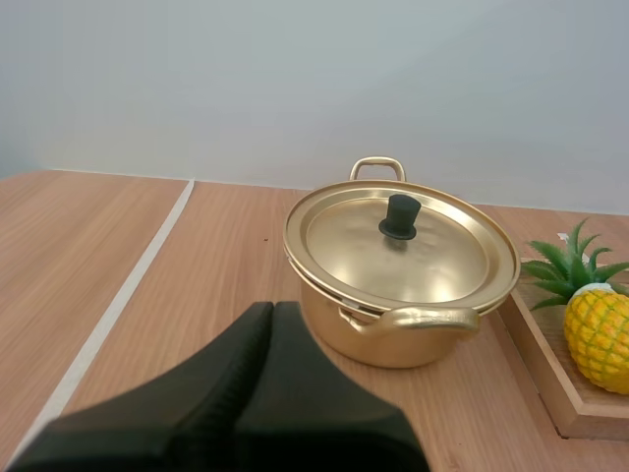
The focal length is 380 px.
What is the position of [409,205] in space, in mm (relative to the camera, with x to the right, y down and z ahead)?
(63, -22, 274)

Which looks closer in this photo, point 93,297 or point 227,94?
point 93,297

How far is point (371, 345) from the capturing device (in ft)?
0.826

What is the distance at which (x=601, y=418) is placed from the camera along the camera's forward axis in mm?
231

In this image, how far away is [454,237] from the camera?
29.4 centimetres

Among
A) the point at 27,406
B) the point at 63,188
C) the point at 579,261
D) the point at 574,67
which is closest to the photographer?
the point at 27,406

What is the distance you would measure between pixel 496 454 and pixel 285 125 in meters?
0.379

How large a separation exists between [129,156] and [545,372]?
497mm

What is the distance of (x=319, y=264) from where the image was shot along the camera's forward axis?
261mm

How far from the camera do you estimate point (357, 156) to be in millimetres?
474

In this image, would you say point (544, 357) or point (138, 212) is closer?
point (544, 357)

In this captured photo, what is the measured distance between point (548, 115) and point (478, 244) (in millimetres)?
256

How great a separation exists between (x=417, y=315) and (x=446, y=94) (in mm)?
323

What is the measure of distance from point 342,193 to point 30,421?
264mm

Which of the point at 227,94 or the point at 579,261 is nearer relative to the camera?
the point at 579,261

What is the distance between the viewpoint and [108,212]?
422mm

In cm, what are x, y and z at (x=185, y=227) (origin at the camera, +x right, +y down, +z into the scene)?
(-14.7, -0.8, 41.0)

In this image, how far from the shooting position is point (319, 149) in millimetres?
471

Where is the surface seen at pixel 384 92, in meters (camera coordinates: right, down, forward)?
(0.072, -0.162, 0.434)

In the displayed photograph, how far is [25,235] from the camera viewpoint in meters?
0.374

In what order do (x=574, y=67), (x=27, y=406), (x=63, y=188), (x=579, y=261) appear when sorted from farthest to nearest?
(x=63, y=188) → (x=574, y=67) → (x=579, y=261) → (x=27, y=406)

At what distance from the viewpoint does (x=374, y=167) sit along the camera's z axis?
476mm

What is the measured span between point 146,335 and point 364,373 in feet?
0.532
